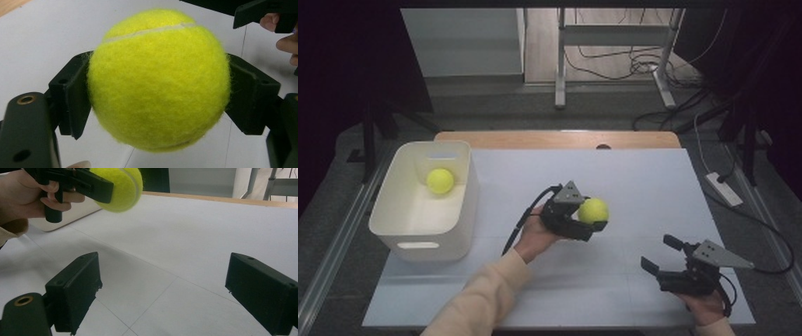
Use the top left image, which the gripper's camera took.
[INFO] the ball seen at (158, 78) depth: 6.7 cm
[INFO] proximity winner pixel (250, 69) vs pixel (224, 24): pixel (250, 69)
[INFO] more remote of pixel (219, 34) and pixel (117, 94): pixel (219, 34)
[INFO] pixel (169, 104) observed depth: 6.8 cm
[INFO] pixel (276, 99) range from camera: 7.7 cm
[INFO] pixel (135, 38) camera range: 7.0 cm
